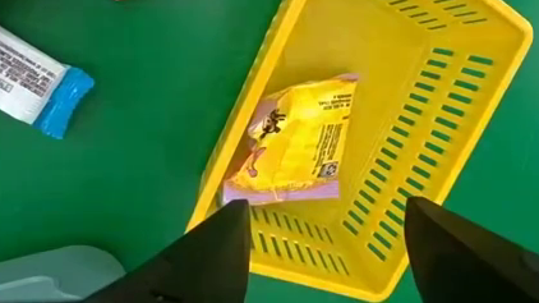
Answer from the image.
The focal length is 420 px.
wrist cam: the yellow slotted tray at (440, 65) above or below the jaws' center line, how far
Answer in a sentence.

On the wrist cam picture, the yellow slotted tray at (440, 65) is away from where the fingers aim, vertically, by 21 millimeters up.

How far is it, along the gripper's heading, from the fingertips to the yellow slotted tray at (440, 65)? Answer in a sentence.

The forward distance from the fingertips along the gripper's axis to the yellow slotted tray at (440, 65) is 135 millimeters.

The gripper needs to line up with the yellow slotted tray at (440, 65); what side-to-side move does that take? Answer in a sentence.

Centering the tool tip on the yellow slotted tray at (440, 65) calls for a sideways translation of 73 millimeters right.

